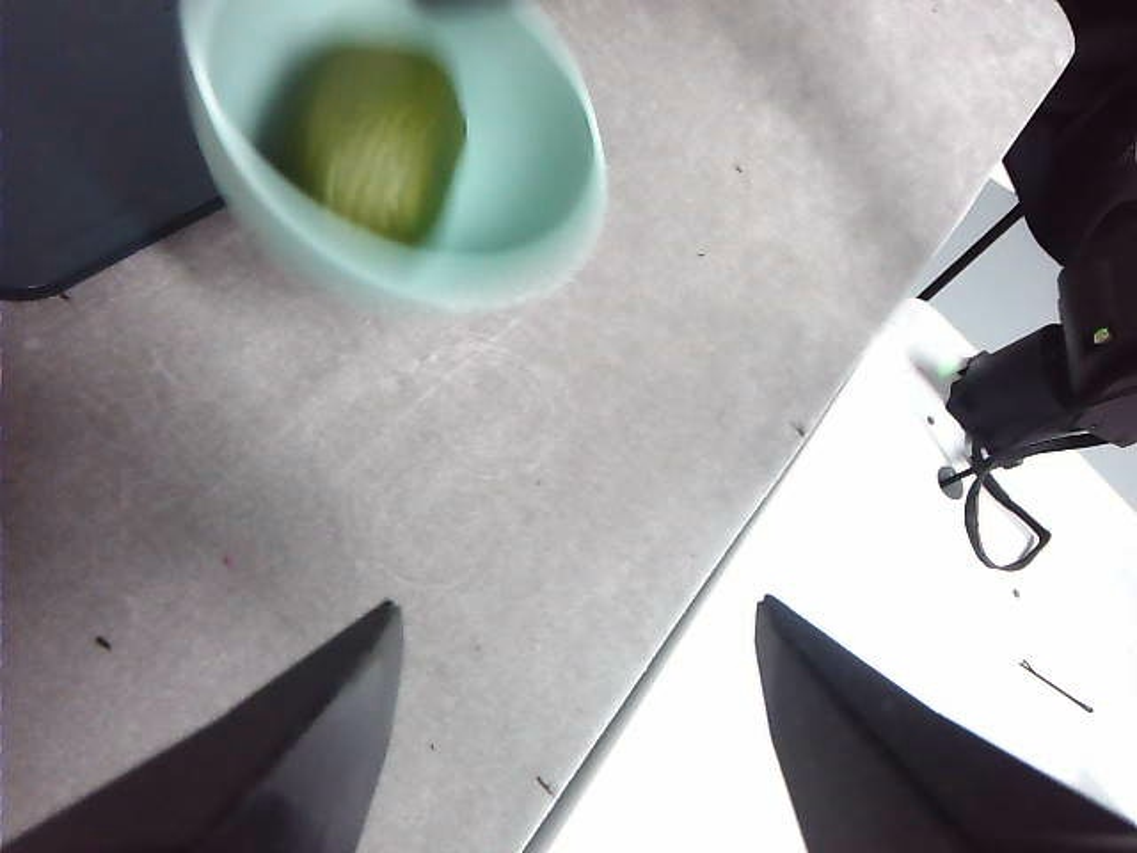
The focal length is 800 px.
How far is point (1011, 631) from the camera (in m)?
0.446
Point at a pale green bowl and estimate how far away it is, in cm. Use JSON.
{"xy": [519, 226], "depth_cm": 30.0}
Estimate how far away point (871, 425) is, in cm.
45.3
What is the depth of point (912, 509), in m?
0.445
